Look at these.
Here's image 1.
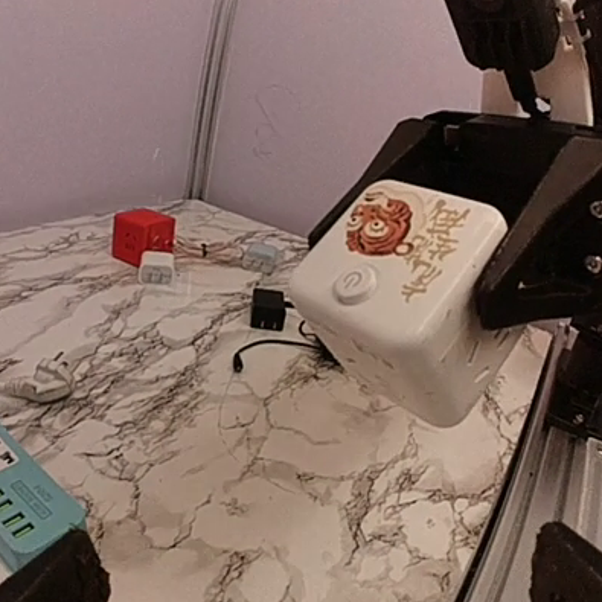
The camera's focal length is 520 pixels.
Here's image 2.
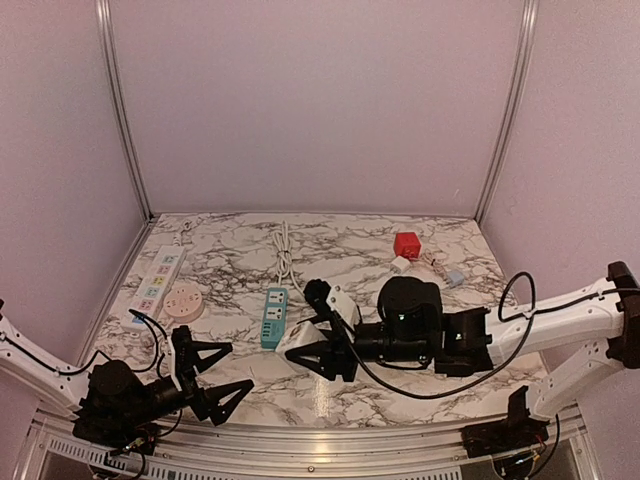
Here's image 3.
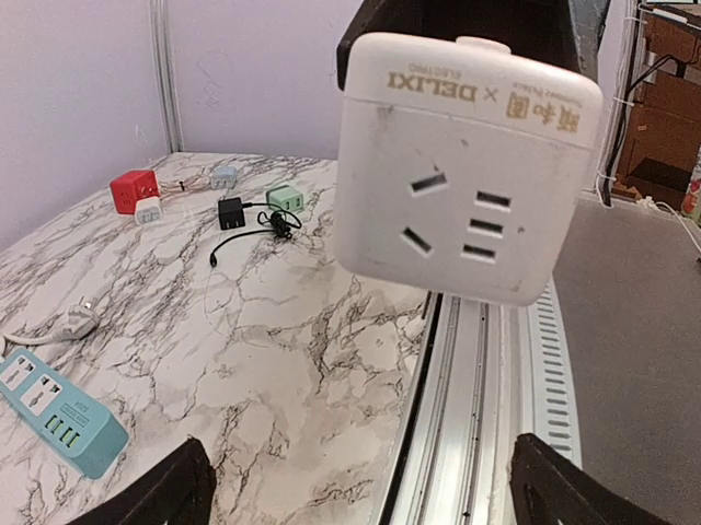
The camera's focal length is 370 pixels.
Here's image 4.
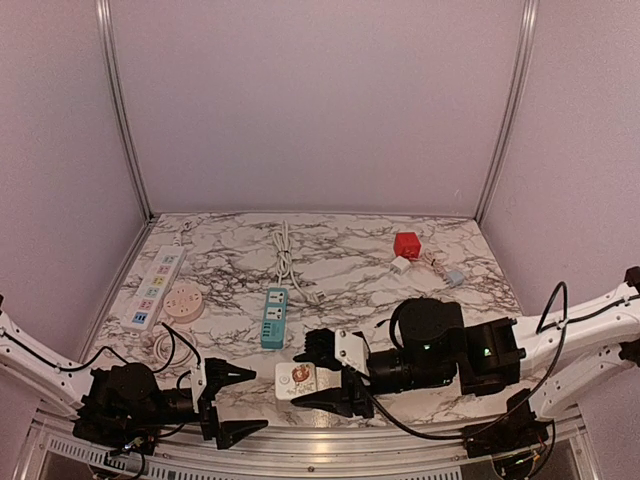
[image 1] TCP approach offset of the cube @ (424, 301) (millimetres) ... 63
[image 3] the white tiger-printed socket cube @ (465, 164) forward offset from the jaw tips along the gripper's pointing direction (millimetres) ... 9
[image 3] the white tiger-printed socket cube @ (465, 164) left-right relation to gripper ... right
